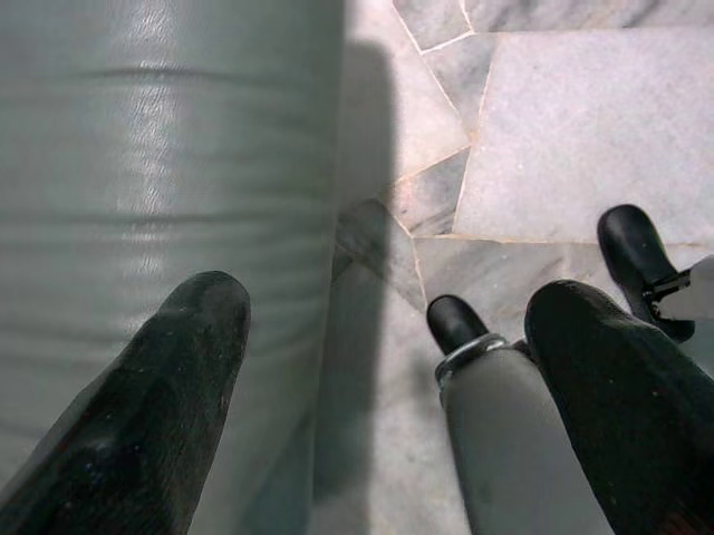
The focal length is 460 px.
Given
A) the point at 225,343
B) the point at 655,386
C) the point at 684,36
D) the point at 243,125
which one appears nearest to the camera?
the point at 655,386

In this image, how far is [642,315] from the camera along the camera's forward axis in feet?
2.033

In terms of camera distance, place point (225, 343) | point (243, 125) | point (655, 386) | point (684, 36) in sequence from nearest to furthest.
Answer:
point (655, 386) < point (225, 343) < point (243, 125) < point (684, 36)

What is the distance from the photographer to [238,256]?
9.78 inches

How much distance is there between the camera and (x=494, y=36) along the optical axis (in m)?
0.626

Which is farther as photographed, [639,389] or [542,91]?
[542,91]

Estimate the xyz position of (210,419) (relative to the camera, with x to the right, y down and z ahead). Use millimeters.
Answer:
(-27, 27, 82)

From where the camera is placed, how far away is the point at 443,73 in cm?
63.7

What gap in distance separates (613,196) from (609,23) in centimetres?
23.5

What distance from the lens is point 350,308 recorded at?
2.210 feet

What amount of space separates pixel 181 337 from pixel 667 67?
0.746m

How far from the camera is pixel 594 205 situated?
0.622m

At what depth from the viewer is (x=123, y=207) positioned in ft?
0.746

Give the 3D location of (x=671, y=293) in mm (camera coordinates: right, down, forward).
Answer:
(393, 32, 562)

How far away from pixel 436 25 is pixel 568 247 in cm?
36.6

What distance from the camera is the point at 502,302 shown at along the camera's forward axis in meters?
0.644

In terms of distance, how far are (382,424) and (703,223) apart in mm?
529

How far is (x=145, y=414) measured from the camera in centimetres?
6.0

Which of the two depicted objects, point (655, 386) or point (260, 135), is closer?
point (655, 386)

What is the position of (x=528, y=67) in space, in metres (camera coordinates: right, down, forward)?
(0.236, -0.280, 0.622)

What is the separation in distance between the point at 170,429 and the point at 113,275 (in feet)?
0.630

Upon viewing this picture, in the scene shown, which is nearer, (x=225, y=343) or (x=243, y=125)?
(x=225, y=343)

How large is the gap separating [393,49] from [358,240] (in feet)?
0.916
